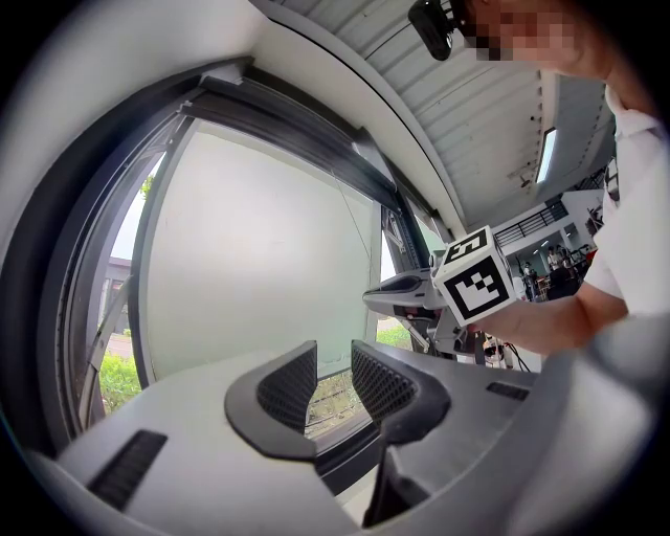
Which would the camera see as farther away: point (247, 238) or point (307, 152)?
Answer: Point (307, 152)
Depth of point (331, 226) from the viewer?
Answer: About 58.6 centimeters
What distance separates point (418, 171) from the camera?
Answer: About 142.7 centimeters
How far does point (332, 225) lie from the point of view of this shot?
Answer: About 58.8 centimeters
